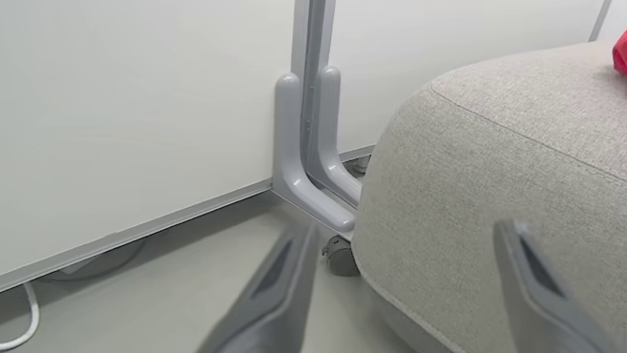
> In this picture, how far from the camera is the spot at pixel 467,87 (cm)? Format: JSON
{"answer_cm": 41.7}
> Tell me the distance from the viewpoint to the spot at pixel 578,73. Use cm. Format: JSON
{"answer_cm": 41.9}
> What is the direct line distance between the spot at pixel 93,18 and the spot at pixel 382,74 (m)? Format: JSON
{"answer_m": 0.449}
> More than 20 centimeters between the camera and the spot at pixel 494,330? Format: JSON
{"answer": true}
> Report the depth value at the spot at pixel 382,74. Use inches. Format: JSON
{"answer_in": 31.7}
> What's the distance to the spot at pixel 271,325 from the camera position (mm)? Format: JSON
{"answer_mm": 79}
